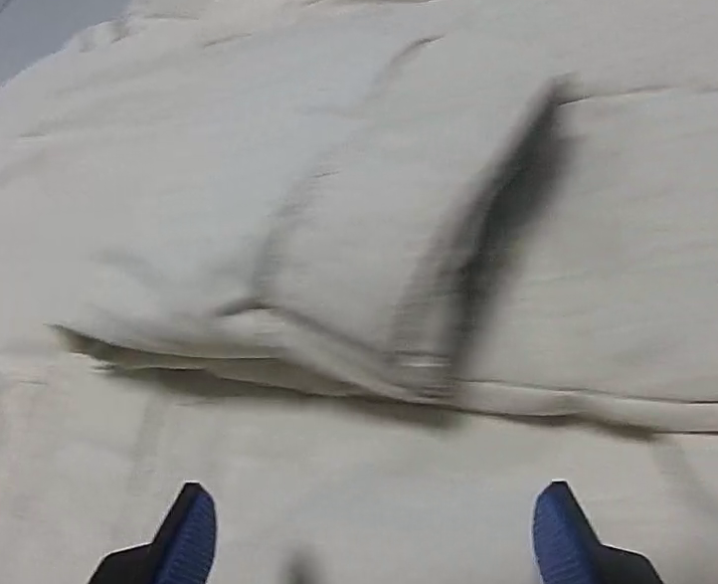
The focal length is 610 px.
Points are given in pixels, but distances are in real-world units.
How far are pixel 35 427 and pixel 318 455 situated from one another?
137 mm

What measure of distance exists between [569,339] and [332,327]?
6.6 centimetres

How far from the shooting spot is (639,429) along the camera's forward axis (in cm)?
16.0

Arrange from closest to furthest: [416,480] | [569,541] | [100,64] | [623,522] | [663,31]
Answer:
[569,541], [623,522], [416,480], [663,31], [100,64]

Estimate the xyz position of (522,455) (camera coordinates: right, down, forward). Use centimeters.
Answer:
(4.7, 4.7, 16.9)

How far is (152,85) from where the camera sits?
1.122 feet

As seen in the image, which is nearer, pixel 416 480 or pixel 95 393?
pixel 416 480

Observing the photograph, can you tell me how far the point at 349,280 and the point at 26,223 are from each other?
0.837ft

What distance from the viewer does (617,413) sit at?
0.514 ft

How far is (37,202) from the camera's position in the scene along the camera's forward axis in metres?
0.322

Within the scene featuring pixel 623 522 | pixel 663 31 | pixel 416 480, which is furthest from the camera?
pixel 663 31

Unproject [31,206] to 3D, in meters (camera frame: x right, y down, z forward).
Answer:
(-0.191, -0.053, 0.322)

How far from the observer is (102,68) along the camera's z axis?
1.199 ft

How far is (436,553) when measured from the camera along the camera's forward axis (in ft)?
0.515

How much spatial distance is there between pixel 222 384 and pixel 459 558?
0.351 feet

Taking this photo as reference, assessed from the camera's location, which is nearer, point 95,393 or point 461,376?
point 461,376

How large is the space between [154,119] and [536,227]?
237mm

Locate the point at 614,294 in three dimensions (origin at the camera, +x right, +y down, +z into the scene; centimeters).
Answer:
(7.2, 0.0, 16.5)

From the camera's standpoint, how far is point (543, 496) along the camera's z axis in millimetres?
106

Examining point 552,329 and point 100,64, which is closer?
point 552,329

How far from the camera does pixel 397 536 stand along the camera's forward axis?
0.163 m

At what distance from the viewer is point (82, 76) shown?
0.370m

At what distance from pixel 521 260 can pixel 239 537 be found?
0.398 feet
